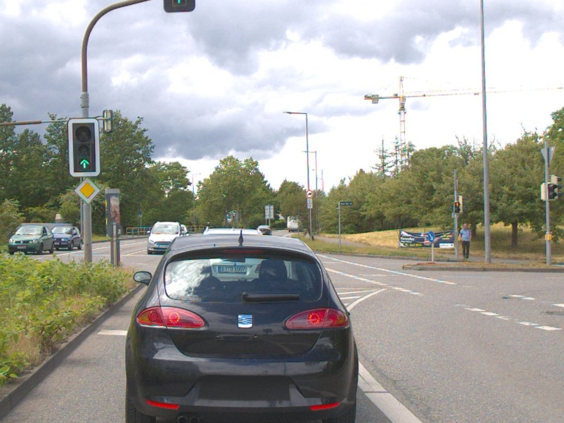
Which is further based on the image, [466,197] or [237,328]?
[466,197]

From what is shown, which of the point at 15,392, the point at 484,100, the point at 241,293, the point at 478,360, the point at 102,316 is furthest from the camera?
the point at 484,100

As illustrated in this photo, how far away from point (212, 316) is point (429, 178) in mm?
48999

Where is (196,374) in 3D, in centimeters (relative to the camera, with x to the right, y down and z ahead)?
(-56, 102, 512)

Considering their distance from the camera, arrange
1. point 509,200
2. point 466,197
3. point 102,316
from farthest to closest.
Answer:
point 509,200 > point 466,197 > point 102,316

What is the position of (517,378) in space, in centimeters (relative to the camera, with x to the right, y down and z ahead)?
(243, 166, 836)

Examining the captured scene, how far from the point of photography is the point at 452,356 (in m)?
9.73

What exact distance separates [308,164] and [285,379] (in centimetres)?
6004

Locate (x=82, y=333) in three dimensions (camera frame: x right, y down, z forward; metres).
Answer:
(-2.64, 1.54, 10.21)

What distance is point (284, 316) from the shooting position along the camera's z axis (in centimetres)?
528

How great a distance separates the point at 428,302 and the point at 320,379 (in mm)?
11966

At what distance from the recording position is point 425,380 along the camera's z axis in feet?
26.8

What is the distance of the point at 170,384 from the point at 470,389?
3790 mm

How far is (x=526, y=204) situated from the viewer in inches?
1750

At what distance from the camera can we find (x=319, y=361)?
17.2 ft

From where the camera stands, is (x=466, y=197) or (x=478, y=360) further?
(x=466, y=197)

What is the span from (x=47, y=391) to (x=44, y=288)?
5.20m

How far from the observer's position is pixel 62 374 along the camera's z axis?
7.97 m

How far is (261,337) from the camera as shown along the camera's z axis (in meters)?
5.21

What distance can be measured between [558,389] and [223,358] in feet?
13.7

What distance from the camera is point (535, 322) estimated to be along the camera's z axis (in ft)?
44.1

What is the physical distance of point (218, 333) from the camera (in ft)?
17.1

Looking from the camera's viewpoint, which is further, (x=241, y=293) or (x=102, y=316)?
(x=102, y=316)
